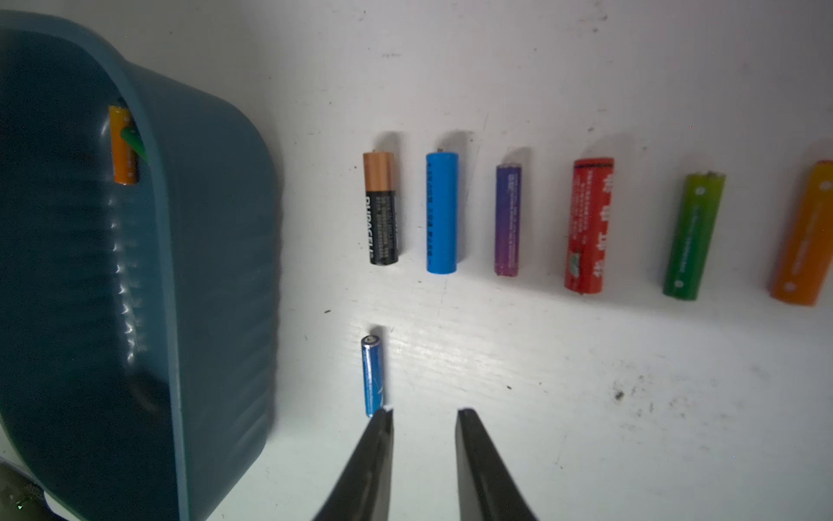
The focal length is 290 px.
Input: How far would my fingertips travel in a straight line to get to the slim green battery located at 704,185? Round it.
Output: 0.12 meters.
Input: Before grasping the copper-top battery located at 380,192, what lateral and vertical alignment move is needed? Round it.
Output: 0.02 meters to the left, 0.05 meters up.
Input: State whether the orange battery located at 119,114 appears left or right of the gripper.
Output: Left.
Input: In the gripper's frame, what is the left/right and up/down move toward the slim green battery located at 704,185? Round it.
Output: 0.10 meters to the right, 0.06 meters up.
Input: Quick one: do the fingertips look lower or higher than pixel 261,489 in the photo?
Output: Higher.
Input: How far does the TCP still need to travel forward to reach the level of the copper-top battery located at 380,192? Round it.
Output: 0.07 meters.
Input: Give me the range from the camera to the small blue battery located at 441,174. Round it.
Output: 0.12 meters.
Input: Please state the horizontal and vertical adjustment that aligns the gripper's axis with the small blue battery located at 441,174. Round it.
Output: 0.01 meters to the right, 0.06 meters up.
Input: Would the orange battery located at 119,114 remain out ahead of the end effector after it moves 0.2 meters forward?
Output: No.
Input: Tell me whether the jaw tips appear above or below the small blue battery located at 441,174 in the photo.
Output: Below.
